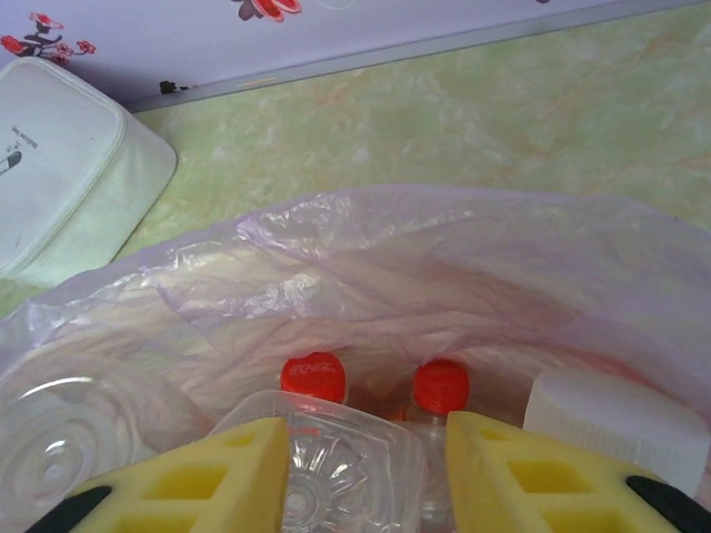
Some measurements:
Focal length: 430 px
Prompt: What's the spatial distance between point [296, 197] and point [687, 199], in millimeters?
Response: 363 millimeters.

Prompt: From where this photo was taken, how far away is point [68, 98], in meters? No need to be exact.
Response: 0.49 meters.

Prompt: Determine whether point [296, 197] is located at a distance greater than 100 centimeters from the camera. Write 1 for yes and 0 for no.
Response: 0

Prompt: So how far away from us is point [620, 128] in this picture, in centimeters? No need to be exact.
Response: 39 centimeters.

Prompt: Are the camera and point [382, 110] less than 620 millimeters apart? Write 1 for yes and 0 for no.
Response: 1

